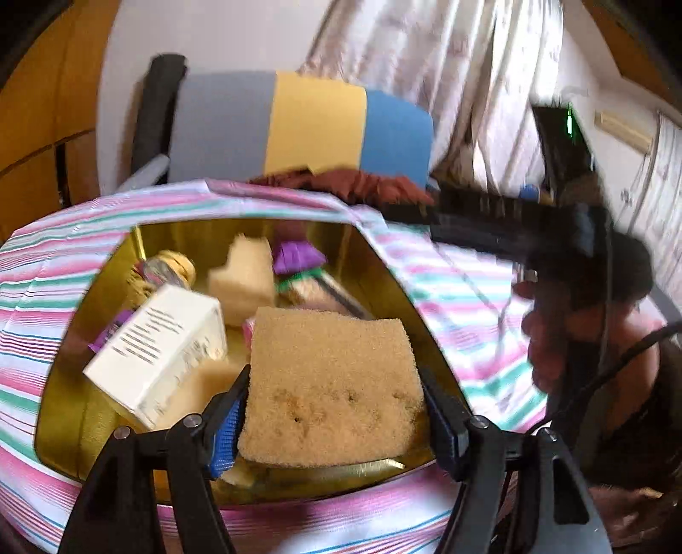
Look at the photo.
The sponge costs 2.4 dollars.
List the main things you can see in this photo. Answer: There is a gold tray holding tan sponge-like blocks, a white box and small wrapped items, along with a striped cloth, a chair, curtains, a hand and black gripper equipment.
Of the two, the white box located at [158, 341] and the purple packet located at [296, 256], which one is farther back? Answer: I think the purple packet.
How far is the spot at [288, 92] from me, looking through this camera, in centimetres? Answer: The spot at [288, 92] sits about 74.3 centimeters away.
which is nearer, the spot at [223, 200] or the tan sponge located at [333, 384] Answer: The tan sponge located at [333, 384], it seems.
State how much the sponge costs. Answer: The sponge costs 2.4 dollars.
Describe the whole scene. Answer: A black gripper holds a tan, sponge-like block over a shiny gold tray containing several small items. The tray rests on a striped cloth in a room with a chair and pale curtains behind it. On the right, a hand holds another piece of black equipment with a small green light.
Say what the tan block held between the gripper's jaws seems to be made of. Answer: Sponge or foam
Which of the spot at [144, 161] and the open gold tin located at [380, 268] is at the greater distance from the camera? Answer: The more distant is the spot at [144, 161].
